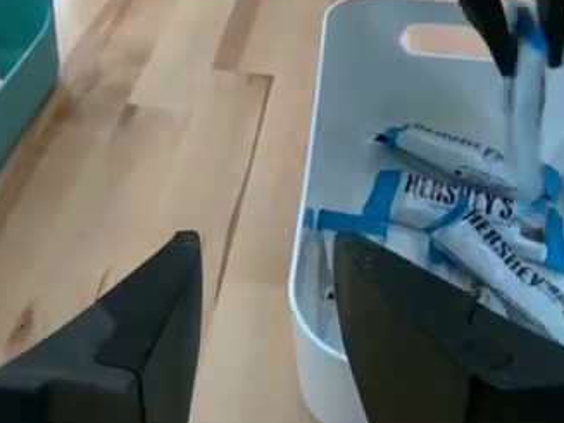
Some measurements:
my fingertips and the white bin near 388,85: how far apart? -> The white bin near 388,85 is 22.3cm away.
